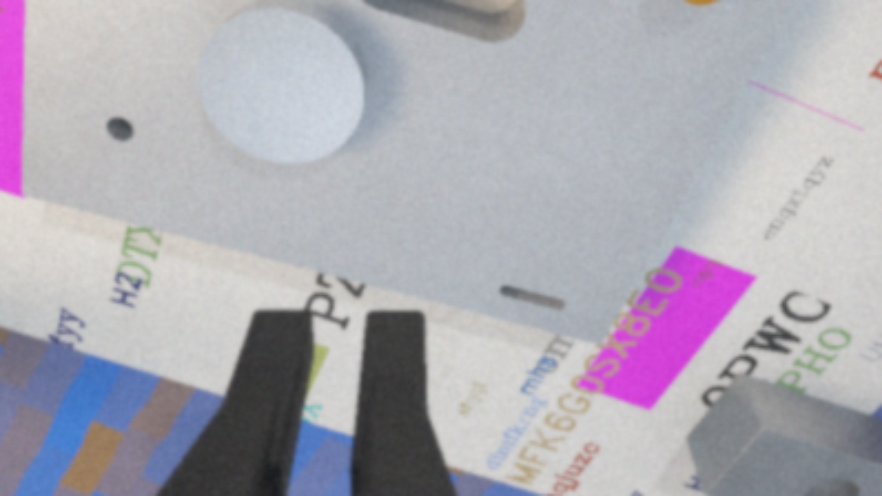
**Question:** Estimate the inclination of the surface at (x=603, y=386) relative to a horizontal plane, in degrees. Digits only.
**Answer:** 0

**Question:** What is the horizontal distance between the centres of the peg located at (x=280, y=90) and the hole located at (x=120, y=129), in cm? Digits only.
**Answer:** 5.7

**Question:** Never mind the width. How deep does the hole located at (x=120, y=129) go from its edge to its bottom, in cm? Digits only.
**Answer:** 0.9

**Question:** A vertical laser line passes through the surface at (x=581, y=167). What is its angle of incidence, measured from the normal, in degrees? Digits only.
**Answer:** 0

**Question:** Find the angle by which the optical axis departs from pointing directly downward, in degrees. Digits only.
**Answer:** 35

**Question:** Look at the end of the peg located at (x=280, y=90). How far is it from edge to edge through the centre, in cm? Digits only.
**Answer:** 4.7

